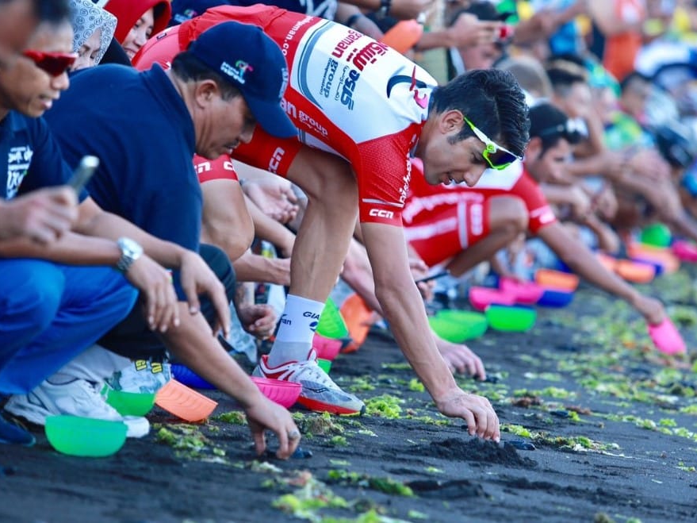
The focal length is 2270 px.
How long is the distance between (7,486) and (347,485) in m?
1.23

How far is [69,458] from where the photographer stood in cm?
704

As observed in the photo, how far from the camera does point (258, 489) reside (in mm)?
6797

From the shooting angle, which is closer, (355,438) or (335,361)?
(355,438)

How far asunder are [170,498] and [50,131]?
1447mm

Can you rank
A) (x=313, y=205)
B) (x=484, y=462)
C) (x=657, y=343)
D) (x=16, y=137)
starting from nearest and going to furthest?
1. (x=16, y=137)
2. (x=484, y=462)
3. (x=313, y=205)
4. (x=657, y=343)

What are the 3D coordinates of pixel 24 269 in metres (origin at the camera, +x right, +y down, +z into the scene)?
(-0.95, 0.02, 6.64)

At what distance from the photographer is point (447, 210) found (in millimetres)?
15185

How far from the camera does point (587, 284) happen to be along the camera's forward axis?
2334cm

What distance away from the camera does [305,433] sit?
8574mm

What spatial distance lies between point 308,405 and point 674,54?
21.5 meters

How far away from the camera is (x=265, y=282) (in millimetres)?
11227

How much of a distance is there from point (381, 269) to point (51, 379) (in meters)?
1.70

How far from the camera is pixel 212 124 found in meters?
7.45

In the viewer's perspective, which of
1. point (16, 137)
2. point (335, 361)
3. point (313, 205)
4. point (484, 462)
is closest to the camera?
point (16, 137)

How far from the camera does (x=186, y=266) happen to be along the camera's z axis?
6745mm

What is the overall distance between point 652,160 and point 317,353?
13.8 metres

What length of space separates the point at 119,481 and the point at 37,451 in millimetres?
502

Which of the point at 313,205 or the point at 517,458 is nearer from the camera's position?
the point at 517,458

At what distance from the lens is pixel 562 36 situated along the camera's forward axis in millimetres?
24328

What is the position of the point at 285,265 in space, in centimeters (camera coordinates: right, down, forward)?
(-31, 2, 1117)

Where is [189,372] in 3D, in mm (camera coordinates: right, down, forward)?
(-695, 484, 9905)
